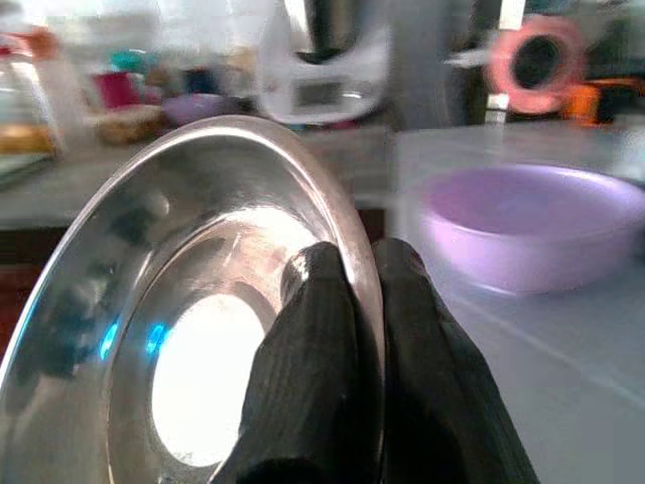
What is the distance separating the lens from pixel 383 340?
6.9cm

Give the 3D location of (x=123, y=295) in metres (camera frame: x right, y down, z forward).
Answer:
(-0.079, 0.025, 0.164)

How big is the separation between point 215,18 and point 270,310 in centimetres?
110.3

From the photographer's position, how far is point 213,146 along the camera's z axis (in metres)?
0.127

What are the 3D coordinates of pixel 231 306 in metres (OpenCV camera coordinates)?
(-0.032, 0.025, 0.146)

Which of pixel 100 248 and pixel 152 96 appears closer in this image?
pixel 100 248

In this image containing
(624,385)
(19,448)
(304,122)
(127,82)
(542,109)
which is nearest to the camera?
(19,448)

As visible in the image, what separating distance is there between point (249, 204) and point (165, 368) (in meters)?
0.069

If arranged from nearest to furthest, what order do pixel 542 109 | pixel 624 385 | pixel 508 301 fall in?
pixel 624 385
pixel 508 301
pixel 542 109

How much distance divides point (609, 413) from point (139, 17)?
1.252 meters

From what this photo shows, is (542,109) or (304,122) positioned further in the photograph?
(304,122)

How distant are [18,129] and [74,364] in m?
1.068

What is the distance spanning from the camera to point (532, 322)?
9.99 inches

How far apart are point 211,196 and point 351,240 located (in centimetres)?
8.6

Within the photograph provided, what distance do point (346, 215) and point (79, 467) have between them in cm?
13.8

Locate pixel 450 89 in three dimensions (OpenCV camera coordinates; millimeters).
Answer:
(305, -343, 965)

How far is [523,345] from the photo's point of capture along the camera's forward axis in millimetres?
237

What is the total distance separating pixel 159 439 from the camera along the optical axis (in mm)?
144

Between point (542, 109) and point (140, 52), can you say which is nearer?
point (542, 109)

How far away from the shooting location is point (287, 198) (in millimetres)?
128

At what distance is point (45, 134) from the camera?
3.088 ft

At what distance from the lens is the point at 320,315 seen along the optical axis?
65 millimetres

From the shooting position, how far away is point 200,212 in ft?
0.516
